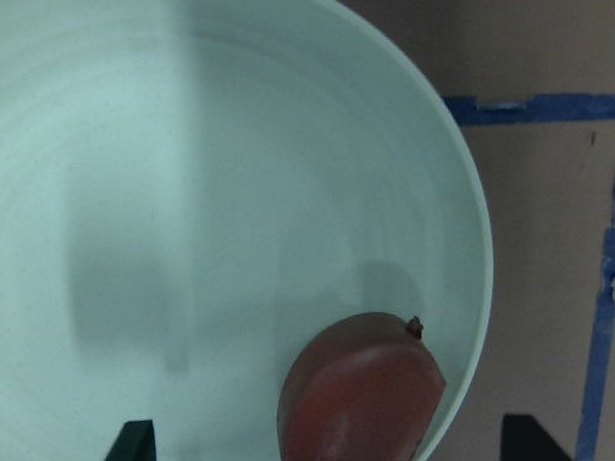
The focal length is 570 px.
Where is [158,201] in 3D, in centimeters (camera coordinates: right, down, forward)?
(-4.7, -0.9, 17.4)

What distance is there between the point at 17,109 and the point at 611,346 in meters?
0.237

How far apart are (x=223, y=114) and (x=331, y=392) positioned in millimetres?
91

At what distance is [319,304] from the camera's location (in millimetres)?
196

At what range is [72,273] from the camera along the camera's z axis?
17.3cm

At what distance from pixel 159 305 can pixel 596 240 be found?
0.166 metres

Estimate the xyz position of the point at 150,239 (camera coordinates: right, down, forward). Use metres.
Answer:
(-0.050, 0.003, 0.177)

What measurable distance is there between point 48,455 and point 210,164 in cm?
11.1

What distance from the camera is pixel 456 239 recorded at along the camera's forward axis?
0.192 meters

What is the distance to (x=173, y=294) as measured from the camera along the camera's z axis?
18.3 cm

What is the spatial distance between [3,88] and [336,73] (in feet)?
0.306

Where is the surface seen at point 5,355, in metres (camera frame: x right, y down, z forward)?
(-0.095, 0.039, 0.173)

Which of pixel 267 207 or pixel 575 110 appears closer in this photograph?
pixel 267 207

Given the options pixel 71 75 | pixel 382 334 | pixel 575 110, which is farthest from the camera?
pixel 575 110

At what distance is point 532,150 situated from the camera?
20.7cm

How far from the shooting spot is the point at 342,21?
0.517 feet

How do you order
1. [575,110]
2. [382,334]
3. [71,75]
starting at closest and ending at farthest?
[71,75] → [382,334] → [575,110]

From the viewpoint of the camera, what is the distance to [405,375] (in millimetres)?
171

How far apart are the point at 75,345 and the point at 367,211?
0.105 meters

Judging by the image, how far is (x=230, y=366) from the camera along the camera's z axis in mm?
194

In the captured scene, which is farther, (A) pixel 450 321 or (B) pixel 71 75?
(A) pixel 450 321

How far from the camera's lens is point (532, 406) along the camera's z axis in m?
0.236

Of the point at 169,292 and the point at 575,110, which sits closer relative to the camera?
the point at 169,292
